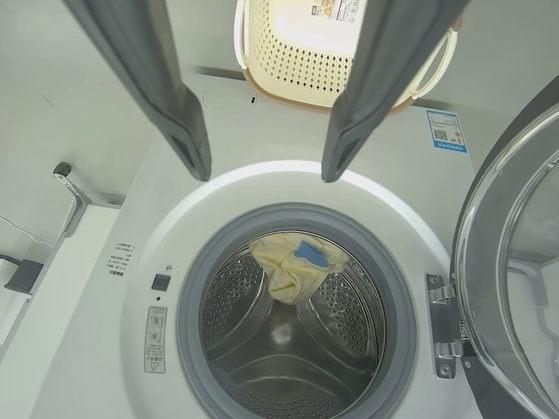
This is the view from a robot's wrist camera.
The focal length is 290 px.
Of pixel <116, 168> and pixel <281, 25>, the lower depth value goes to pixel <281, 25>.
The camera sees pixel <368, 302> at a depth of 47.5cm.
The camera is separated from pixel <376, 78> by 6.8cm.
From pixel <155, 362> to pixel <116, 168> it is 85.9cm.
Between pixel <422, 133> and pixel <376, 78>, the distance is 54.7cm.
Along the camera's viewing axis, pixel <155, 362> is 33.4cm out.
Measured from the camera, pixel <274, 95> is 48.0cm away.
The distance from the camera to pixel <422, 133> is 54.5cm.
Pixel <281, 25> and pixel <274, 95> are 13.6cm apart.
